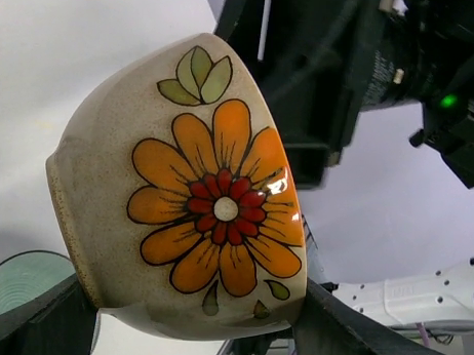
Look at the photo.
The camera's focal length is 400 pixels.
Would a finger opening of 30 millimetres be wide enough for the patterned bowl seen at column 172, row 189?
no

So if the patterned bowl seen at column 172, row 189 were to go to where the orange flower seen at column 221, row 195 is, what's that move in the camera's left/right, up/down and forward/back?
right: 13 millimetres, then down: 2 millimetres, then back: 0 millimetres

